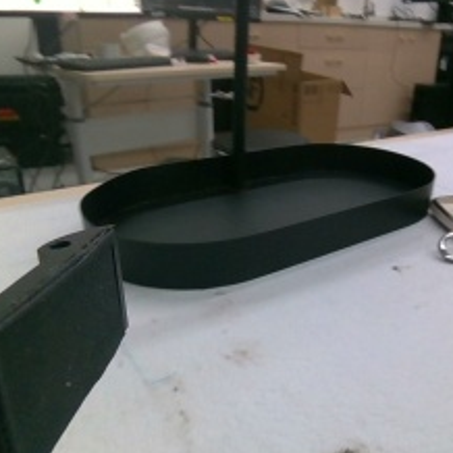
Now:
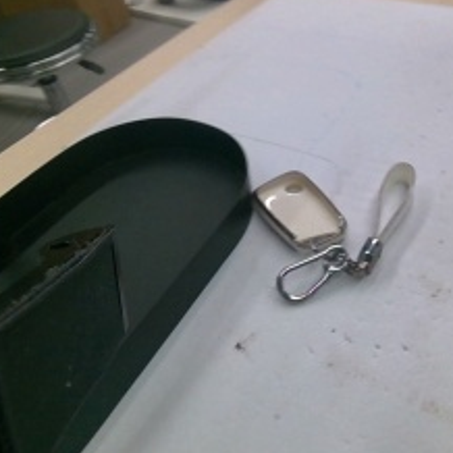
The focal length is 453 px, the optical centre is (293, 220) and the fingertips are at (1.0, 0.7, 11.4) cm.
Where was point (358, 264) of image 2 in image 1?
out of view
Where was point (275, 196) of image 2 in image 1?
[450, 206]
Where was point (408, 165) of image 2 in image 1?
out of view
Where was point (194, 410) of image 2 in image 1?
[349, 285]
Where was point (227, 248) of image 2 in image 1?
[400, 224]
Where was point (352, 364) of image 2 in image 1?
out of view
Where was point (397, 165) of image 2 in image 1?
out of view
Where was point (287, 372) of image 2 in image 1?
[432, 291]
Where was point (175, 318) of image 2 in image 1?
[348, 242]
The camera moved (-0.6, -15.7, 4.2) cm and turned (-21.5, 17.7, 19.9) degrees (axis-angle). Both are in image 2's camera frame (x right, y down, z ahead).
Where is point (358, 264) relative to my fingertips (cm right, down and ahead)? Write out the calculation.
Match in image 1: out of view, so can't triangulate
Depth by eye ≈ 26.6 cm
Right of the camera = (x − centre x) × depth / focal length = (358 − 293) × 26.6 / 453 = 3.8 cm
Down from the camera = (y − centre y) × depth / focal length = (264 − 220) × 26.6 / 453 = 2.6 cm
Offset = (right, down, depth) − fingertips = (3.8, 2.6, 26.6) − (1.0, 0.7, 11.4) = (2.8, 1.9, 15.2) cm
Between the fingers? no
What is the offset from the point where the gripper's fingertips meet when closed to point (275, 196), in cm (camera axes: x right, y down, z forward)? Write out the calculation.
Match in image 1: (450, 206)
Lens distortion: small
Corrected for the turn = (450, 206) rotated by (21.5, -17.7, -19.9) degrees = (268, 1)
Parallax in y = 1 − 196 = -195 px
Pixels from centre = 1 − 220 = -219 px
Depth = (focal length × move down − pixels from centre × move ahead) / parallax = (453 × (-15.7) − (-219) × 4.2) / (-195) = (-7112.1 − (-919.8)) / (-195) = -6192.3 / (-195) = 31.8 cm
Right of the camera = (x − centre x) × depth / focal length = (275 − 293) × 31.8 / 453 = -1.3 cm
Down from the camera = (y − centre y) × depth / focal length = (196 − 220) × 31.8 / 453 = -1.7 cm
Offset = (right, down, depth) − fingertips = (-1.3, -1.7, 31.8) − (1.0, 0.7, 11.4) = (-2.3, -2.4, 20.4) cm
Between the fingers? no
